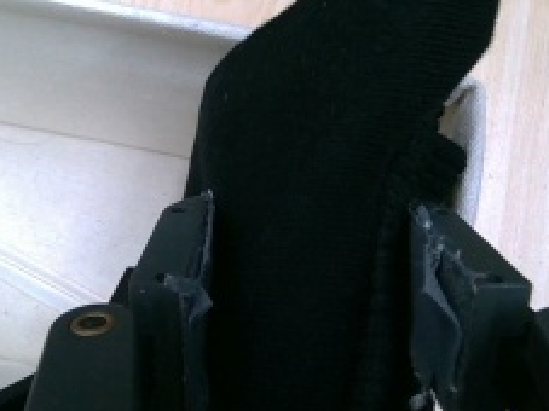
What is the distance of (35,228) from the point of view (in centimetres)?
22.5

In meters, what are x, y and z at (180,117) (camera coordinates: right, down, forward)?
(-0.035, -0.033, 0.196)

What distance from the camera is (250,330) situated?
0.091 m

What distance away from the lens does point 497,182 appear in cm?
22.8

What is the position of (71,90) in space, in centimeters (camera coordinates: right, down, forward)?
(-7.7, -4.3, 19.7)

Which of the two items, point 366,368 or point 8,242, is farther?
point 8,242

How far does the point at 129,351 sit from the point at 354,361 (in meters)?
0.042

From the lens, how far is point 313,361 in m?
0.088

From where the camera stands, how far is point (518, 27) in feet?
0.833

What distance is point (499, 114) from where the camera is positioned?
0.239 meters

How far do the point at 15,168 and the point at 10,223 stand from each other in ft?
0.086

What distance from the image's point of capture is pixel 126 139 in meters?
0.226

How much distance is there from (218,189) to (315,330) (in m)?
0.032

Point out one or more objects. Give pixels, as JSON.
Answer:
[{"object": "sock", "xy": [337, 105]}]

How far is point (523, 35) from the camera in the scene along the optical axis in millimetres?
253

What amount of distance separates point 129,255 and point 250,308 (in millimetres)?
140

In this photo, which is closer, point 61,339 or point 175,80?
point 61,339
